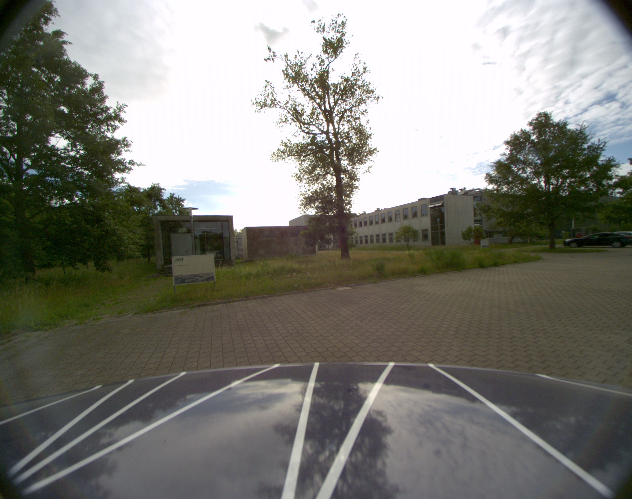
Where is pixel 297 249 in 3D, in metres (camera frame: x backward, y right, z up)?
(-27.86, -2.51, 0.35)

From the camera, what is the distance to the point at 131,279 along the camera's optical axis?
11.6 meters

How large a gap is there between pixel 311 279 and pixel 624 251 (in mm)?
24362

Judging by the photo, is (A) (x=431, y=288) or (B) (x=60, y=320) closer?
(B) (x=60, y=320)

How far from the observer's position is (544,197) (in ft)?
61.2

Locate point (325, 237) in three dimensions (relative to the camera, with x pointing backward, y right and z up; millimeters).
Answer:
(-18694, 680, 1232)

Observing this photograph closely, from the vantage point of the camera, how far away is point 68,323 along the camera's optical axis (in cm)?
536

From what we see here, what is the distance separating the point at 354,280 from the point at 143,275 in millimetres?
15932

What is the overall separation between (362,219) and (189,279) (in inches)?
1806

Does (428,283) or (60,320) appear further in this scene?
(428,283)

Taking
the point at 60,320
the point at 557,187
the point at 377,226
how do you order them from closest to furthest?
the point at 60,320
the point at 557,187
the point at 377,226

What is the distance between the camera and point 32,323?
16.8ft

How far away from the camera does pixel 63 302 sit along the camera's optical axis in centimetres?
705

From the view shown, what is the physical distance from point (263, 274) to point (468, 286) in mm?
8274

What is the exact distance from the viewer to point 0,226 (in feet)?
25.1

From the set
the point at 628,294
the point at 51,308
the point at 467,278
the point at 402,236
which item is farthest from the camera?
the point at 402,236

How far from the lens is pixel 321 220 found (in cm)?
1754

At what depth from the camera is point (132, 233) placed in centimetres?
1160

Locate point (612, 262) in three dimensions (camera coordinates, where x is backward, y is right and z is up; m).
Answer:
(-11.66, 15.53, -0.57)

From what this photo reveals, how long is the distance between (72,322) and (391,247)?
3567 centimetres

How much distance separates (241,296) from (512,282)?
30.8ft

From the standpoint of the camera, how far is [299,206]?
17.6 meters

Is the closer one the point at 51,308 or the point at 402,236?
the point at 51,308
